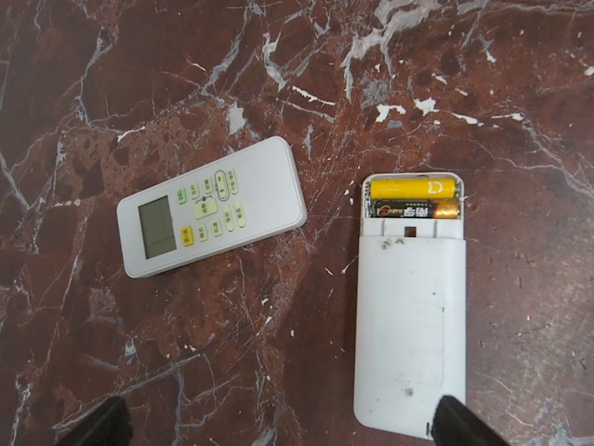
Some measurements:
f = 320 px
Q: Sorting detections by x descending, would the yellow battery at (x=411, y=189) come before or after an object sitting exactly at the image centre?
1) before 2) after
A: 1
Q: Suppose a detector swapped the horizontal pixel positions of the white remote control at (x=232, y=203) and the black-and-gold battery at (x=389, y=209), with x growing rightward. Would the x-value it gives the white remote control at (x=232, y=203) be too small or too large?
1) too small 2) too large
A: 2
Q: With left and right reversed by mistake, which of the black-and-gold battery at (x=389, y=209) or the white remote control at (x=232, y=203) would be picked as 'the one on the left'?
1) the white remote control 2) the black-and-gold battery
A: 2
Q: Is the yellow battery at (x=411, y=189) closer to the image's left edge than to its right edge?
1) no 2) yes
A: 1
